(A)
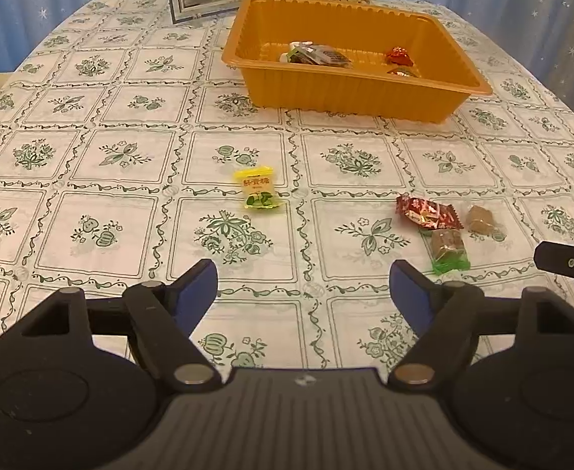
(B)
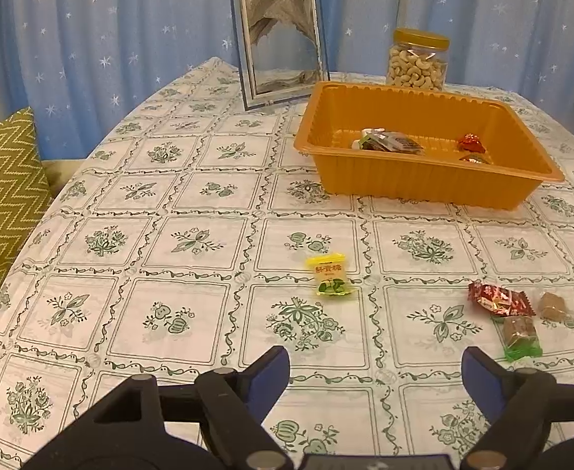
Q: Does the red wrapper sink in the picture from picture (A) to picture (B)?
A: yes
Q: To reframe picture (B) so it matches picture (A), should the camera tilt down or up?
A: down
